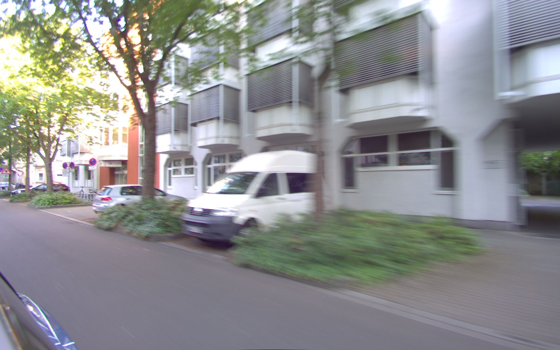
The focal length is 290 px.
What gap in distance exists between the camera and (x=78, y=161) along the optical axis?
3032 cm

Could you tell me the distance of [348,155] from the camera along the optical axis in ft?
38.1

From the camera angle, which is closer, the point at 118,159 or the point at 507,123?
the point at 507,123

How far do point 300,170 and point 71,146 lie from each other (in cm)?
3486

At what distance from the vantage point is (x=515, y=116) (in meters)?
8.02

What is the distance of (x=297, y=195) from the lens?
8.05 meters

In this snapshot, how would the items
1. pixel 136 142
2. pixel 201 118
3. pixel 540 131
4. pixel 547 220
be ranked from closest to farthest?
pixel 547 220 → pixel 540 131 → pixel 201 118 → pixel 136 142

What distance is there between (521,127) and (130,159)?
25885 millimetres

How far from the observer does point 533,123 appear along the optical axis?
10.2 meters

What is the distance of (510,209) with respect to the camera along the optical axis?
8.24 meters

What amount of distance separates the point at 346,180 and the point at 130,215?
7.96 metres

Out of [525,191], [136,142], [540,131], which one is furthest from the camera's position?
[136,142]

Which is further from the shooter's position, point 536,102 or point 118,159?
point 118,159

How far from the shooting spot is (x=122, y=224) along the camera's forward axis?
9371 millimetres

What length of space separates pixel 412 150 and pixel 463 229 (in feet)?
15.6

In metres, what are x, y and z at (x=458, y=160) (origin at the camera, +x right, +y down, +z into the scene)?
(5.74, -0.41, 9.13)

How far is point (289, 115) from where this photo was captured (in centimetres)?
1197

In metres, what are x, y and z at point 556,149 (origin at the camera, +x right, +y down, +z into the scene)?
(17.19, -1.46, 17.81)

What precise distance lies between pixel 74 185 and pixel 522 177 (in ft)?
136

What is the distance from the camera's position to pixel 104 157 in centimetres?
2560

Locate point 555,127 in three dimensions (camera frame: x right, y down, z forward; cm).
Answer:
(1052, -171, 1095)

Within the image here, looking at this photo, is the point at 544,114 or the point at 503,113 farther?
the point at 544,114

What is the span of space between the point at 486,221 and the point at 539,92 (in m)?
3.66
